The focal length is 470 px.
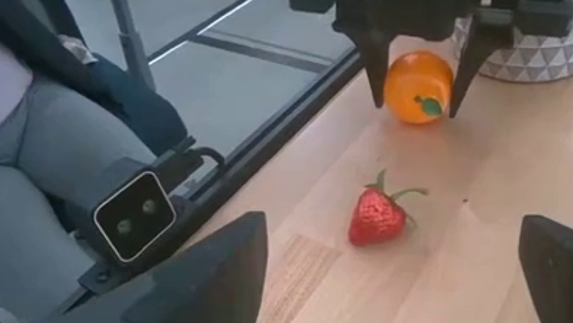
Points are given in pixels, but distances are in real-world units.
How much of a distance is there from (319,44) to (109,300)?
2.423 m

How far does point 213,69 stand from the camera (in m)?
2.373

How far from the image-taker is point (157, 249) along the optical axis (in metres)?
0.303

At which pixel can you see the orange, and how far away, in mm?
(418,86), 335 mm

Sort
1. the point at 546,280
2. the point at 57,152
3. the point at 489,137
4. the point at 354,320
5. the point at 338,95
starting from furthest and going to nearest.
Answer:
the point at 57,152 → the point at 338,95 → the point at 489,137 → the point at 354,320 → the point at 546,280

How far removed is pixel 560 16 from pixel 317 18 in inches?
97.35

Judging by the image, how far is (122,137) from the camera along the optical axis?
81.6cm

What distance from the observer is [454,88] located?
12.85 inches

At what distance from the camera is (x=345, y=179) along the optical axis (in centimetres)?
33.2

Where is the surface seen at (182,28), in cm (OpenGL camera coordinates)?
(-58.4, 76.5, -281.2)

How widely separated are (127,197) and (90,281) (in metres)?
0.059

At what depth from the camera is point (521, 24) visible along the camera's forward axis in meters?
0.279

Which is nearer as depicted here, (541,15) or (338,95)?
(541,15)

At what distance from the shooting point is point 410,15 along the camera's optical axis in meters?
0.252

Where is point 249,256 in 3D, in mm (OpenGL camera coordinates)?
(-7, -19, -94)

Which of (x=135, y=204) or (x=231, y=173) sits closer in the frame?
(x=135, y=204)

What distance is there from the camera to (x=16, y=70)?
0.761 metres

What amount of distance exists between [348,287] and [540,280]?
18.1cm
